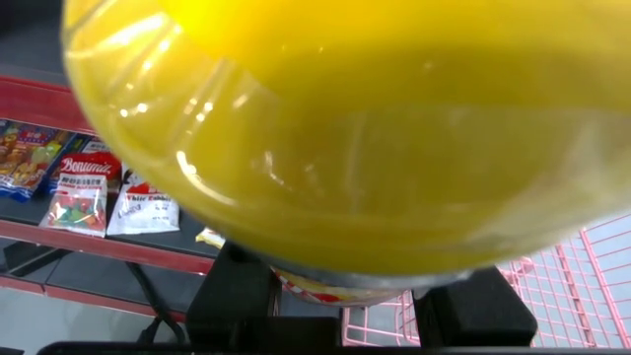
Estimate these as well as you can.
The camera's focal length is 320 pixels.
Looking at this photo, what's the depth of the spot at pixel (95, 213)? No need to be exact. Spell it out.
six hundred thirty millimetres

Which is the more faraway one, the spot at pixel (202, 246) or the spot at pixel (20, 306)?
the spot at pixel (20, 306)

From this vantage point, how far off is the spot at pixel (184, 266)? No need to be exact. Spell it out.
six hundred thirty-four millimetres

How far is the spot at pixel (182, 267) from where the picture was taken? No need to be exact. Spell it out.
six hundred thirty-five millimetres

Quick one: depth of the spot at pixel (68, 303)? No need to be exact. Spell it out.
nine hundred twenty-two millimetres

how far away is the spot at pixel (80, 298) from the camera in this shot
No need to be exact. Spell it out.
nine hundred sixteen millimetres

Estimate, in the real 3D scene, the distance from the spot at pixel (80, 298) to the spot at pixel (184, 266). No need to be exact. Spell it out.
five hundred twenty-one millimetres

